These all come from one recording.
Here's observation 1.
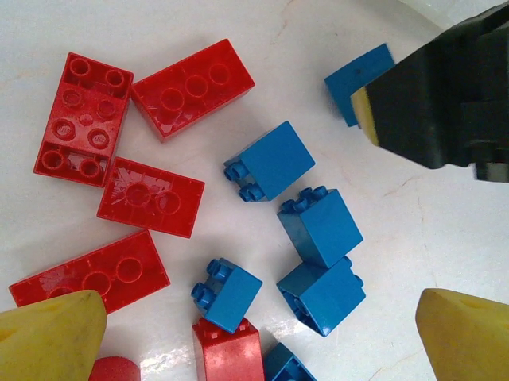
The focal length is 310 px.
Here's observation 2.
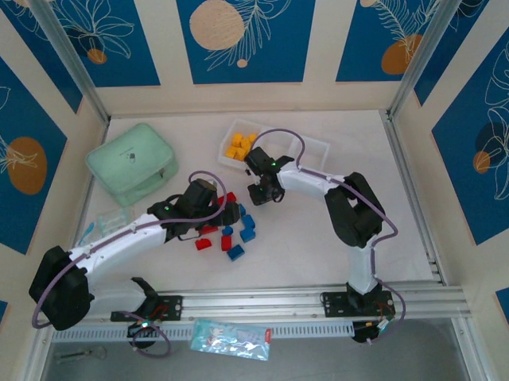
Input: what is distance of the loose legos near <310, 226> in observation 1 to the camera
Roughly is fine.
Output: 185 millimetres
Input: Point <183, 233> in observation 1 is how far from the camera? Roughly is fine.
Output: 166 millimetres
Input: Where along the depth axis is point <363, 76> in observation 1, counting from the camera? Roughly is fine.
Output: 201 millimetres
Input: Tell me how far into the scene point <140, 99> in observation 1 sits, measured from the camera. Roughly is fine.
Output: 162 millimetres
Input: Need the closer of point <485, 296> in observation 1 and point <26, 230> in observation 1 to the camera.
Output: point <26, 230> in observation 1
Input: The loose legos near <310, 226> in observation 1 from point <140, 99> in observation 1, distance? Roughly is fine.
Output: 118 millimetres
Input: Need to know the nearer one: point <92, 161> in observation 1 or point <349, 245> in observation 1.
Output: point <92, 161> in observation 1
